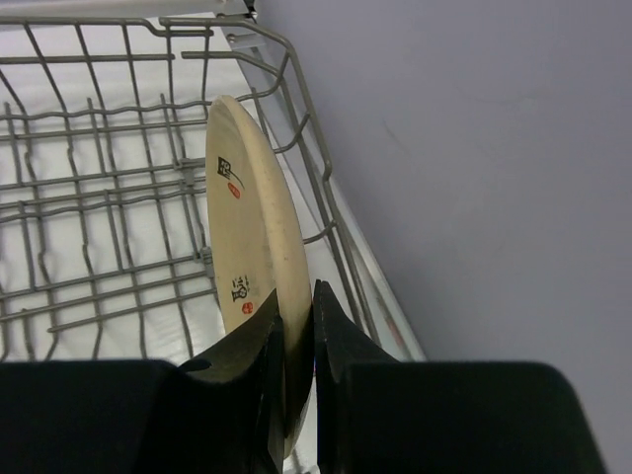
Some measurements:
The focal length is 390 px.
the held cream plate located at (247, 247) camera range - 21.8 centimetres
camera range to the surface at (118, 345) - 28.6 centimetres
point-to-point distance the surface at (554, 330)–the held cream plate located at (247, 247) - 21.6 centimetres
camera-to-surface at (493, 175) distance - 26.6 centimetres
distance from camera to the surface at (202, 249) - 32.3 centimetres
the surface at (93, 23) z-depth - 28.8 centimetres
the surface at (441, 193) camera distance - 31.1 centimetres
